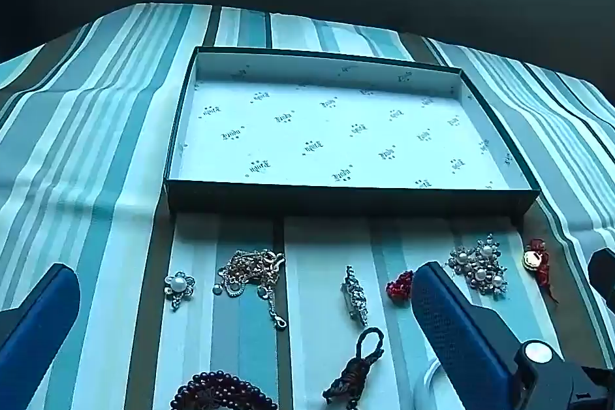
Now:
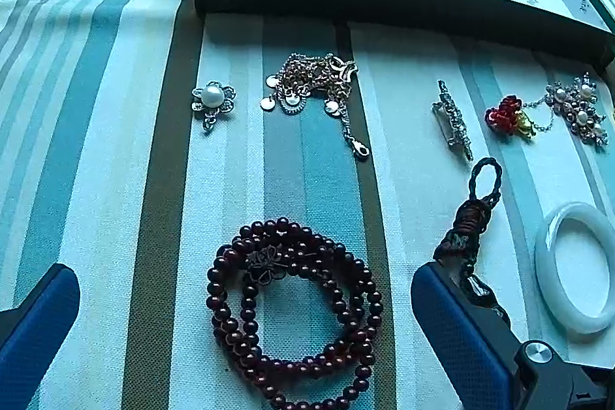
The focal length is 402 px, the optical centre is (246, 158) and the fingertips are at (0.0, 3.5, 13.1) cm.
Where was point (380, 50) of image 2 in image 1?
[307, 241]
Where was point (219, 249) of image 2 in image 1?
[179, 389]
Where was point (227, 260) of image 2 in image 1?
[183, 396]
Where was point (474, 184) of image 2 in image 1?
[360, 346]
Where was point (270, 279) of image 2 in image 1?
[211, 407]
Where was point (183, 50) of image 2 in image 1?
[160, 244]
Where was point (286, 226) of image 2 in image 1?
[222, 376]
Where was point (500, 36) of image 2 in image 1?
[416, 212]
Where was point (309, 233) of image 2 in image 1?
[237, 381]
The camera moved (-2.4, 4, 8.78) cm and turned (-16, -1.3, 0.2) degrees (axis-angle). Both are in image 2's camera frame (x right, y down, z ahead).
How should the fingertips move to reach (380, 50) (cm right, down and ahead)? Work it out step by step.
In image 1: (307, 241)
Lens distortion: too large to triangulate
Depth: about 21.4 cm
Right of the camera: about 7.6 cm
Down from the camera: about -6.1 cm
Offset = (right, down, depth) - fingertips = (7.6, -6.1, 21.4) - (0.0, 3.5, 13.1) = (7.6, -9.6, 8.3) cm
Between the fingers? no
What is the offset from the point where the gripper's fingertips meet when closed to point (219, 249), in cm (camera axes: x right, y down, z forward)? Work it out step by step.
In image 1: (179, 389)
Lens distortion: too large to triangulate
Depth: about 14.5 cm
Right of the camera = (x - centre x) * depth / focal length = (219 - 246) * 14.5 / 402 = -1.0 cm
Down from the camera = (y - centre y) * depth / focal length = (249 - 158) * 14.5 / 402 = 3.3 cm
Offset = (right, down, depth) - fingertips = (-1.0, 3.3, 14.5) - (0.0, 3.5, 13.1) = (-1.0, -0.2, 1.4) cm
Between the fingers? maybe
